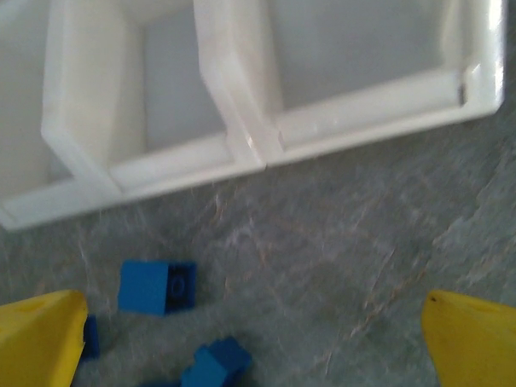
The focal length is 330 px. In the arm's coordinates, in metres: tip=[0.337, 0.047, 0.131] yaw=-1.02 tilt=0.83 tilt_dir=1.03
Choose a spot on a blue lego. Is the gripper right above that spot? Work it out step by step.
Blue lego: pixel (91, 349)
Going straight down, the gripper lands at: (342, 287)
Error right in the image ≈ -0.192 m
Error up in the image ≈ -0.050 m
Image right, in the arm's axes = (cos(yaw), sin(yaw)) = (cos(-1.02), sin(-1.02)) = (0.523, -0.852)
Image up, in the arm's axes = (-sin(yaw), cos(yaw)) = (0.852, 0.523)
Move = error right × image right + error up × image up = -0.192 × (0.523, -0.852) + (-0.050) × (0.852, 0.523) = (-0.143, 0.137) m
Target = tip + move = (0.337, 0.047) + (-0.143, 0.137) = (0.194, 0.184) m
Distance to move = √((-0.143)² + 0.137²) = 0.198 m
Lined up (within 0.02 m)? 0.198 ≥ 0.02, so no
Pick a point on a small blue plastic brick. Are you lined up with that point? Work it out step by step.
Small blue plastic brick: pixel (156, 286)
Going straight down, the gripper lands at: (342, 287)
Error right in the image ≈ -0.107 m
Error up in the image ≈ 0.000 m
Image right, in the arm's axes = (cos(yaw), sin(yaw)) = (cos(-1.02), sin(-1.02)) = (0.523, -0.852)
Image up, in the arm's axes = (-sin(yaw), cos(yaw)) = (0.852, 0.523)
Move = error right × image right + error up × image up = -0.107 × (0.523, -0.852) + 0.000 × (0.852, 0.523) = (-0.056, 0.091) m
Target = tip + move = (0.337, 0.047) + (-0.056, 0.091) = (0.281, 0.138) m
Distance to move = √((-0.056)² + 0.091²) = 0.107 m
Lined up (within 0.02 m)? 0.107 ≥ 0.02, so no
